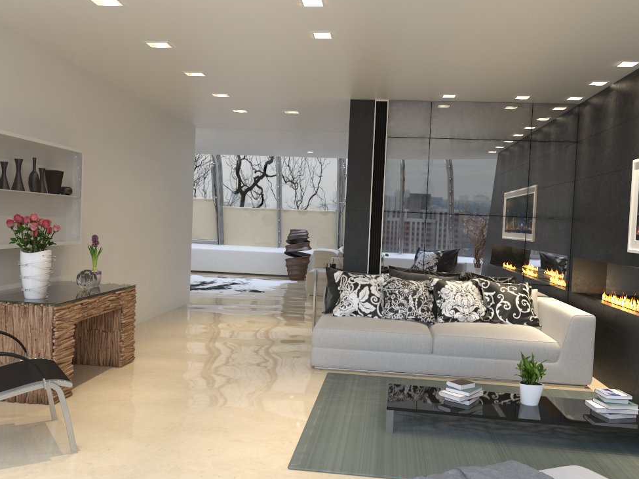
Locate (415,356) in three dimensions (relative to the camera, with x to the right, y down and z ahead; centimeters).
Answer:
(91, 111, 551)

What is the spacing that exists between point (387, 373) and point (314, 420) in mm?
1567

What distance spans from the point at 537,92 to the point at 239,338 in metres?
4.33

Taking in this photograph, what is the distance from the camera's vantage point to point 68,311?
4.40 m

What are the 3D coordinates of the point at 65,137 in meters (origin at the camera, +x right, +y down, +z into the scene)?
(-2.48, -0.99, 5.67)

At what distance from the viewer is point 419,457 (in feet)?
11.7

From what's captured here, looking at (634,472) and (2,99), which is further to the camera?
(2,99)

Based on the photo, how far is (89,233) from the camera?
6.23 meters

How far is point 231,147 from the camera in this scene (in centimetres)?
1199

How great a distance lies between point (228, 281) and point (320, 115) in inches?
239

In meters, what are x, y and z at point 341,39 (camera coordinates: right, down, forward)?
(0.18, -1.60, 4.67)

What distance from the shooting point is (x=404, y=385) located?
4.50 m

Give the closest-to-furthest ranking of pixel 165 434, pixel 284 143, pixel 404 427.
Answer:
pixel 165 434
pixel 404 427
pixel 284 143

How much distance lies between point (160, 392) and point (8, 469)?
1.56 meters

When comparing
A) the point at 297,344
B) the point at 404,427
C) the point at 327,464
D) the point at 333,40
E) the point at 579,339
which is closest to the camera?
the point at 327,464

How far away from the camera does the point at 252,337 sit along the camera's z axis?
23.2 feet

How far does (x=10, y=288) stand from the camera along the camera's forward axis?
493cm

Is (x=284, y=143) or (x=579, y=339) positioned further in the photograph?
(x=284, y=143)

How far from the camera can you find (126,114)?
701 cm

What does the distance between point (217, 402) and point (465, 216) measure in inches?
147

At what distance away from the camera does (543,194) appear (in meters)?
6.69

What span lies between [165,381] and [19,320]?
1.31 meters
